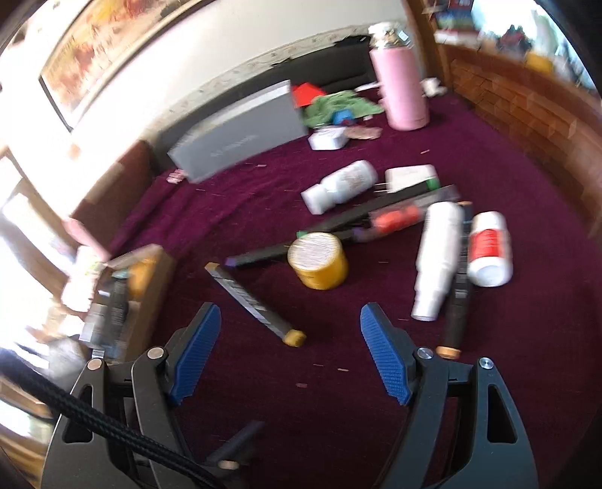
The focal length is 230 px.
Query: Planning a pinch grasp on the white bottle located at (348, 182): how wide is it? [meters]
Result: 0.034 m or so.
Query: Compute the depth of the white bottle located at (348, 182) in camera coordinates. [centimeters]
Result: That's 23.6 cm.
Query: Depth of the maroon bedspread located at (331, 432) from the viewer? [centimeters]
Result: It's roughly 12.0 cm from the lens.
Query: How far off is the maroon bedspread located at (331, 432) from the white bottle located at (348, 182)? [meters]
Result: Somewhere around 0.230 m.
